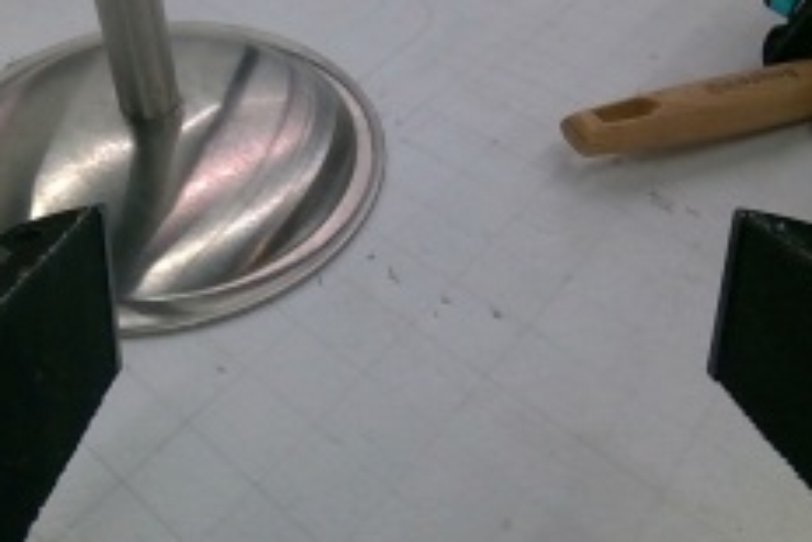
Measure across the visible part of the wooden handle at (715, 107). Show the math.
Real size ≈ 1.9 cm
Endpoints: (710, 82), (721, 137)
Size in the image = sqrt((721 - 710)^2 + (137 - 82)^2) = 56 px
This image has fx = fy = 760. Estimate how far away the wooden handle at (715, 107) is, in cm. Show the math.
Distance from the camera = focal length * real size / size in the image = 760 * 1.9 / 56 = 25.8 cm
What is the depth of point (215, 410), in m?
0.186
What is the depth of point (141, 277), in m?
0.209
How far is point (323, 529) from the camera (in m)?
0.167
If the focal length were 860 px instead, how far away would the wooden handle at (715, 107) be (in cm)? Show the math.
Distance from the camera = focal length * real size / size in the image = 860 * 1.9 / 56 = 29.2 cm
